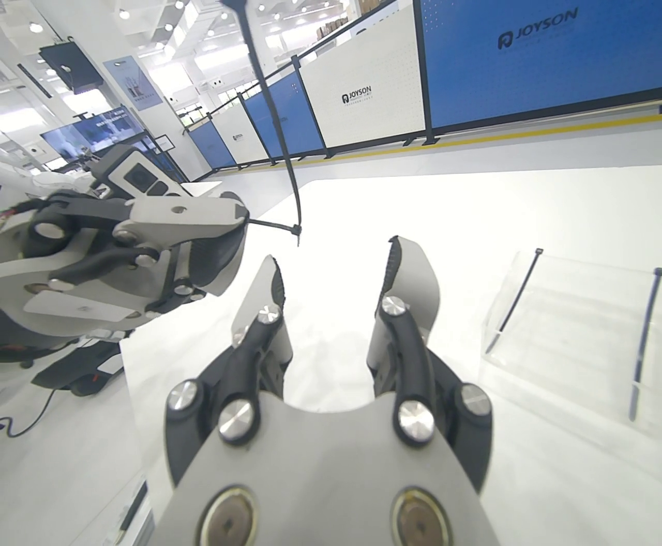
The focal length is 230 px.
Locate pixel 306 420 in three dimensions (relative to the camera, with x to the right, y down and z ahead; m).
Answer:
(-0.010, 0.042, 0.058)

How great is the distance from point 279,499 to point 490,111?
2.435m

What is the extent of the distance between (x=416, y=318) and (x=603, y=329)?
20.1 cm

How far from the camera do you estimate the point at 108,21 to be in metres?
2.858

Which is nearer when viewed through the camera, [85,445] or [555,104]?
[85,445]

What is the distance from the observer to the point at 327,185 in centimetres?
58.7

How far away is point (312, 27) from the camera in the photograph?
156.81 inches

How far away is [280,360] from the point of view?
8.7 centimetres

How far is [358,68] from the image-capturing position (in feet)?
7.002

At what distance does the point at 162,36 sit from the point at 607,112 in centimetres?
598.2

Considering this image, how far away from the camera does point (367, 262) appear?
1.098ft

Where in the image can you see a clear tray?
[568,309]

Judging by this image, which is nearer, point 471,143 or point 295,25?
point 471,143

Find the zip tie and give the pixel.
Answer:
(295, 228)

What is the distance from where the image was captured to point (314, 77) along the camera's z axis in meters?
2.409

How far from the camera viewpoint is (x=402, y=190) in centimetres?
44.2

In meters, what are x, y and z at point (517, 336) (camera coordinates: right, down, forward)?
(0.146, 0.070, 0.199)

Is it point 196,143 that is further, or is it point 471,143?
point 196,143

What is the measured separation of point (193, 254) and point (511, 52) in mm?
2286

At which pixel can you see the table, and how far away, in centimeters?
[465, 206], 35.0 centimeters
